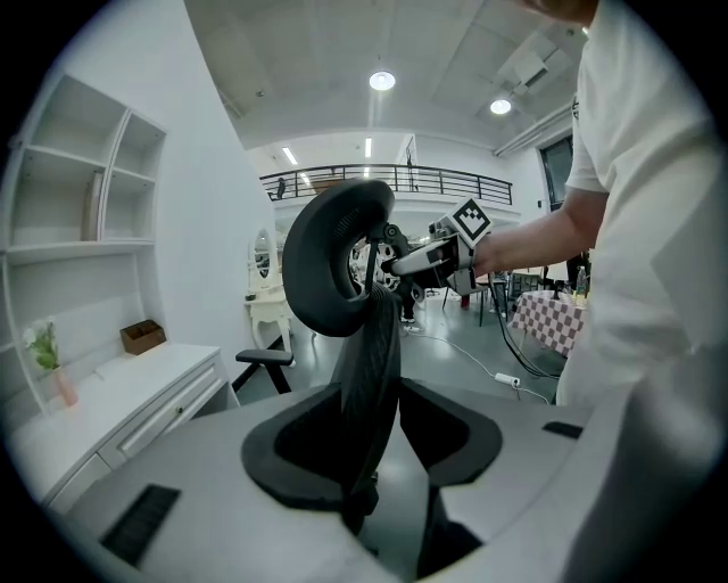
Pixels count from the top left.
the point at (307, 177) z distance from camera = 4.3 meters
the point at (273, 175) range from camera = 4.3 meters
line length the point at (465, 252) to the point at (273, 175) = 6.1 meters
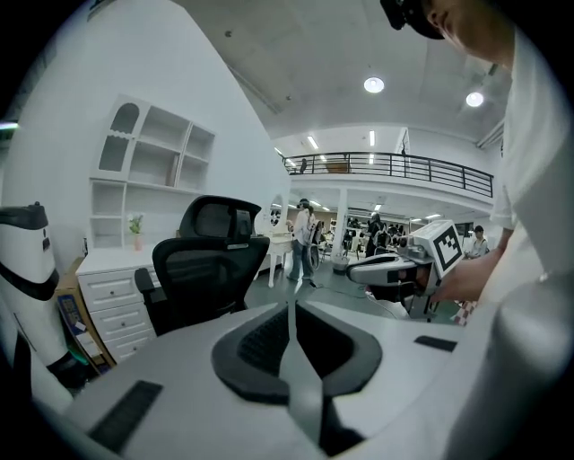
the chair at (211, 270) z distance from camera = 0.5 meters
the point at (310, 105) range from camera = 4.1 meters
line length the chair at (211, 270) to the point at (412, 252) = 0.6 meters
